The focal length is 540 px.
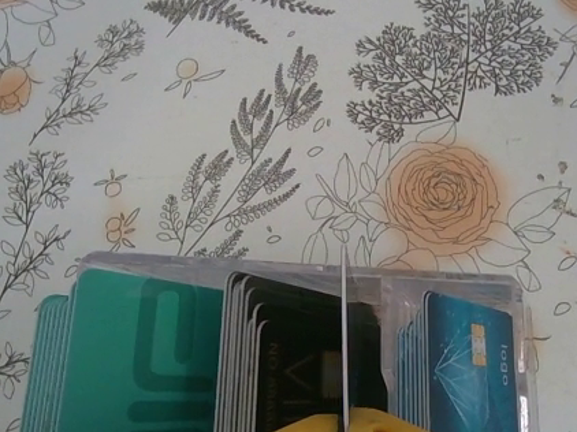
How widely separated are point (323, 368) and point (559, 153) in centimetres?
12.3

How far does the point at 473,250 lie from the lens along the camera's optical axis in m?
0.176

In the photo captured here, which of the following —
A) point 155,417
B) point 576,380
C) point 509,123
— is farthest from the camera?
point 509,123

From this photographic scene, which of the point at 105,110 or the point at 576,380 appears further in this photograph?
the point at 105,110

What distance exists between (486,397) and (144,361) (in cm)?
8.1

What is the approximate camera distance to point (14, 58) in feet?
0.696

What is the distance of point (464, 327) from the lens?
0.128 meters

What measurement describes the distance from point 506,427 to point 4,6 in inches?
9.05

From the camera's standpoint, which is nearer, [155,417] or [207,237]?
[155,417]

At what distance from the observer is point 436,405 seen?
0.118m

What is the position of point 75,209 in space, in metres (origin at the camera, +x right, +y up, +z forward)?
(-0.073, 0.002, 0.192)

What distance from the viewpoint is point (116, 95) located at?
0.204m

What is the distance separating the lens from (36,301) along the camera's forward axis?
7.21 inches

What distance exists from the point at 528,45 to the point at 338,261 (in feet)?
0.361

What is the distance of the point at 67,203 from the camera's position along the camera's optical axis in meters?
0.193

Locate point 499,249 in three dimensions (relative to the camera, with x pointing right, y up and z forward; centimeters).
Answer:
(7.1, -1.1, 17.6)

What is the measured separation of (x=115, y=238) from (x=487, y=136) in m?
0.134

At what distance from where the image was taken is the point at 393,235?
0.180m

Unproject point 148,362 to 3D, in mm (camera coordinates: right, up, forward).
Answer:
(-28, -30, 110)

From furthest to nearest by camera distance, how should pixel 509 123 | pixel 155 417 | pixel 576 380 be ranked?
pixel 509 123, pixel 576 380, pixel 155 417

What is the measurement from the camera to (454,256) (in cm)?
17.6

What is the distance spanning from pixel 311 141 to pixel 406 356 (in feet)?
0.312

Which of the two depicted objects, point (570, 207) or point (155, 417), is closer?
point (155, 417)
